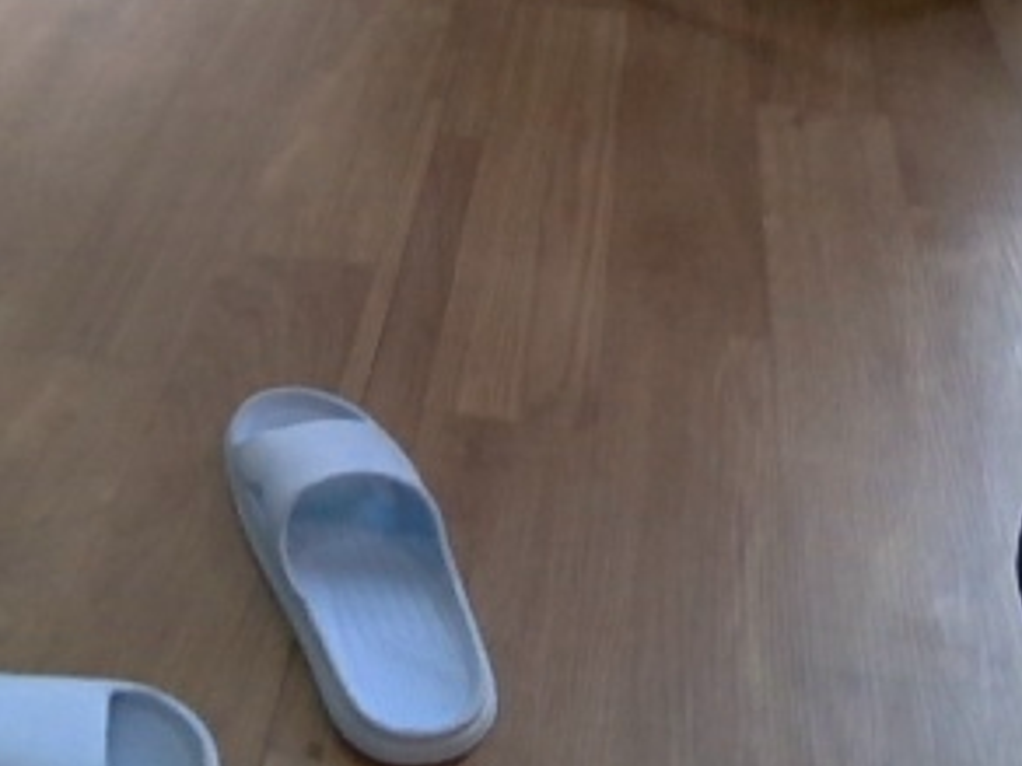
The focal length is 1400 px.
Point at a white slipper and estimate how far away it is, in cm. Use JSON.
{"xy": [341, 519], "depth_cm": 74.4}
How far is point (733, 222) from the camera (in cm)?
101.0
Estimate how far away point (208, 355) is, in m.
0.884
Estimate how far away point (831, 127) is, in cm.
112.5
